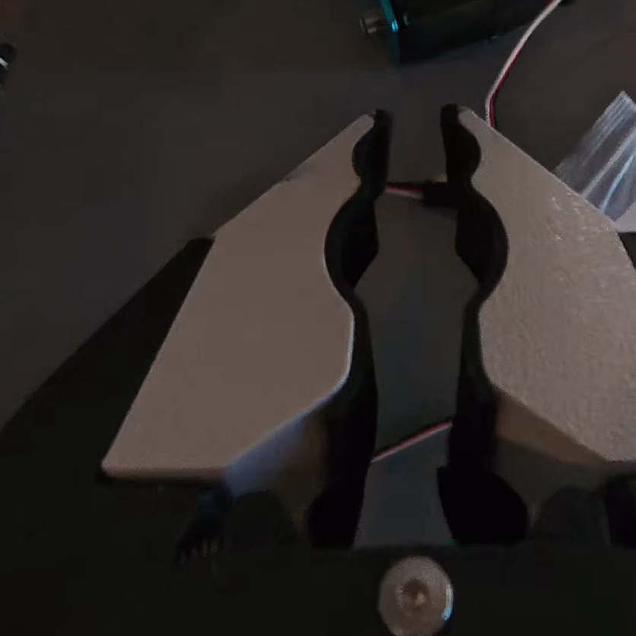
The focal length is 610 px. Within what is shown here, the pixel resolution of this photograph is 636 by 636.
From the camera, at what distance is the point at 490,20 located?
13.6 cm

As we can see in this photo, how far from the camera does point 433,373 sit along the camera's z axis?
0.16 m

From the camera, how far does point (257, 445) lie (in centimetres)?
7.3

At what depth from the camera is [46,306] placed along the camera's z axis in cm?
15.7

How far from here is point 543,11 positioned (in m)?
0.14

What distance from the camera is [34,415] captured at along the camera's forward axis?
80mm
